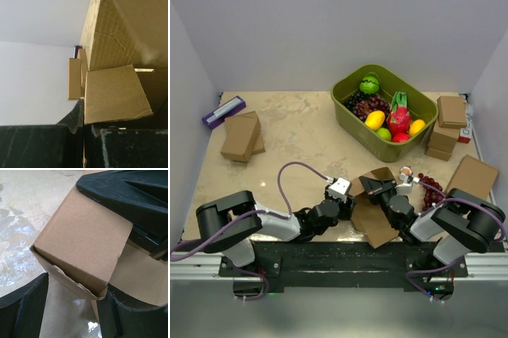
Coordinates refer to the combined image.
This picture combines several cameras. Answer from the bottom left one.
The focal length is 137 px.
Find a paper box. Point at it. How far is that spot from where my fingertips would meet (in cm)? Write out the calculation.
Where the fingertips would meet: at (71, 277), depth ≈ 14.8 cm
Paper box: at (83, 247), depth ≈ 9.2 cm
Forward = object depth - fingertip depth = 9.2 - 14.8 = -5.6 cm
Right of the fingertips ≈ 1.1 cm
Down from the fingertips ≈ -3.0 cm
Total distance = √(forward² + right² + down²) = √((-5.6)² + 1.1² + (-3.0)²) = 6.4 cm
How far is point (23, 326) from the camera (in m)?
0.08
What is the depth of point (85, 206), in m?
0.10
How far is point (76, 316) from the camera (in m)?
0.18
